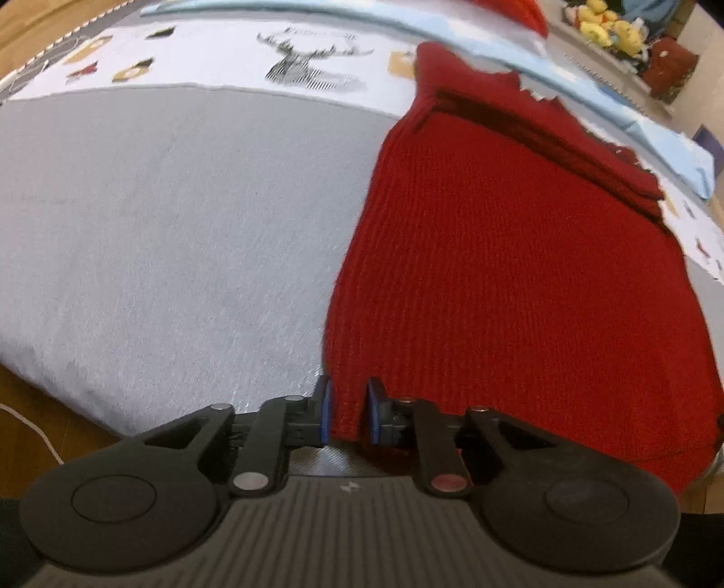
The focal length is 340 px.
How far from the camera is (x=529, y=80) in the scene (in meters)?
0.557

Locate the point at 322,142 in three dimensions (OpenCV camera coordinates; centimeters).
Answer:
(-2.8, -14.8, 29.0)

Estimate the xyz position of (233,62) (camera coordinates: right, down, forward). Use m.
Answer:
(-0.163, -0.327, 0.355)

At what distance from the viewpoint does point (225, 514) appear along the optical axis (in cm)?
5.0

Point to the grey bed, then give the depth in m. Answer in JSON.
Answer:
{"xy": [180, 225], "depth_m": 0.222}

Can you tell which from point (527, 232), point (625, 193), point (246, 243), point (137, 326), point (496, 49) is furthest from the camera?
point (496, 49)

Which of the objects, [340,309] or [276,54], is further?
[276,54]

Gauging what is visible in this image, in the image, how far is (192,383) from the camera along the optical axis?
0.175m

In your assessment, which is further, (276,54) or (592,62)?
(592,62)

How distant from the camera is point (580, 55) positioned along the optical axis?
902 millimetres

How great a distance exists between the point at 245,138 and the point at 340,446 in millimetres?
270

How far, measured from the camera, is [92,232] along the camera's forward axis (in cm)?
20.5

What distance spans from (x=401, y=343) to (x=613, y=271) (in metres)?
0.272

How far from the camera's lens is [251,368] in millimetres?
186

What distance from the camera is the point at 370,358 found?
0.612ft

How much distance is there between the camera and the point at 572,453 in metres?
0.061

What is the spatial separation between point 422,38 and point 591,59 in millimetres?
1103

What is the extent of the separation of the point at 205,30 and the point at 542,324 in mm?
676
